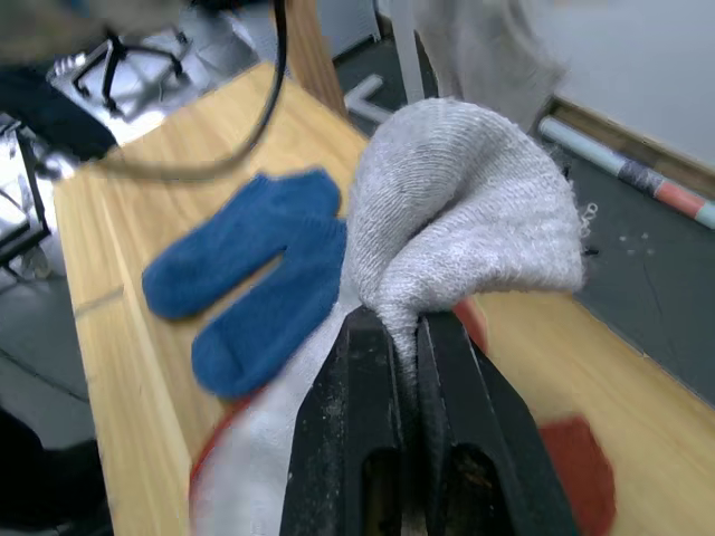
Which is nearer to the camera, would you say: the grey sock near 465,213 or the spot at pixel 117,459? grey sock near 465,213
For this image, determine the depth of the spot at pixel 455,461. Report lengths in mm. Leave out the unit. 59
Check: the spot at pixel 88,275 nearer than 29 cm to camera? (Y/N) N
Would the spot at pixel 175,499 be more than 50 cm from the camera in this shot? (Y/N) N
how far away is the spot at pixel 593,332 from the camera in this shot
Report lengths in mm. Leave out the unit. 261
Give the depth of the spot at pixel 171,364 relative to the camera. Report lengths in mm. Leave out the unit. 328
